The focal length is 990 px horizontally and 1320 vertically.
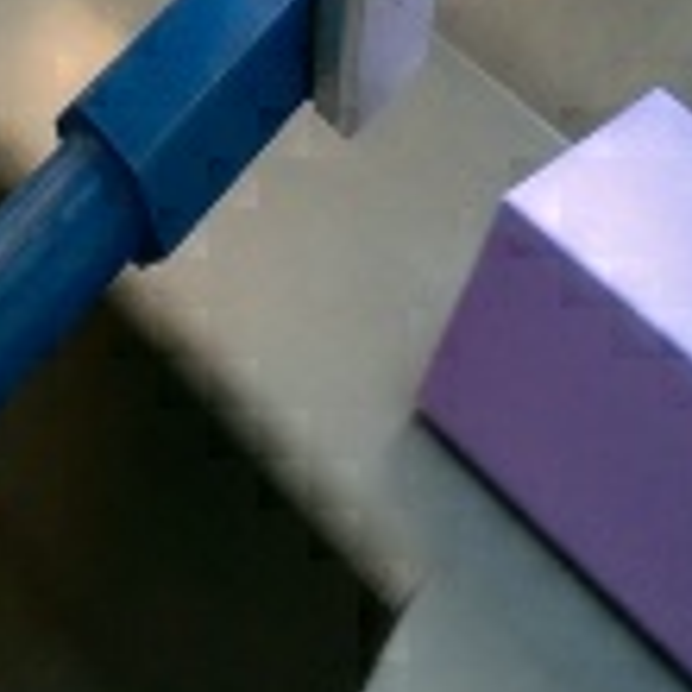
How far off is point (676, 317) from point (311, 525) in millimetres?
138

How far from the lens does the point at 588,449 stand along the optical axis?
0.822 ft

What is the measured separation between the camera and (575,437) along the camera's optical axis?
0.824 feet

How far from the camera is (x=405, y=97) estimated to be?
1.487ft

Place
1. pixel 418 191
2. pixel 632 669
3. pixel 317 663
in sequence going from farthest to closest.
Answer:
1. pixel 418 191
2. pixel 632 669
3. pixel 317 663

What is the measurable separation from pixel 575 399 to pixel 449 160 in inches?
7.44

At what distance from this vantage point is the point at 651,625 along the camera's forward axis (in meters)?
0.252

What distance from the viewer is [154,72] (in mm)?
125

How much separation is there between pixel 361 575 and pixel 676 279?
16.0 centimetres

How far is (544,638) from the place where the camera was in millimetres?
236

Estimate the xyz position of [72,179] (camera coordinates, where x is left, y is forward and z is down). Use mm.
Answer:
(35, 122, -16)

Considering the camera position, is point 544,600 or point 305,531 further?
point 544,600

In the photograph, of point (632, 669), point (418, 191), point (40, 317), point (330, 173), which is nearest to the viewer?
point (40, 317)

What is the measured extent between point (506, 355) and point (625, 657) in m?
0.060

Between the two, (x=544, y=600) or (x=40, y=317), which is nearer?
(x=40, y=317)

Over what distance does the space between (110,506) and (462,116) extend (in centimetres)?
35.2

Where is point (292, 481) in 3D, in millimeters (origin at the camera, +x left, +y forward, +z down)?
(8, 138, 14)

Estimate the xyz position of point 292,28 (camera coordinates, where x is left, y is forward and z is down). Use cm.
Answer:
(0.7, 13.4, -3.3)

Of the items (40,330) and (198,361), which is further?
(198,361)

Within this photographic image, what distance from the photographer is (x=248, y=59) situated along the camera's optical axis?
12.8 centimetres

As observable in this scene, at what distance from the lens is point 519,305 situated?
251mm

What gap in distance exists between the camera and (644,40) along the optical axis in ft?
1.691

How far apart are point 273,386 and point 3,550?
0.315ft
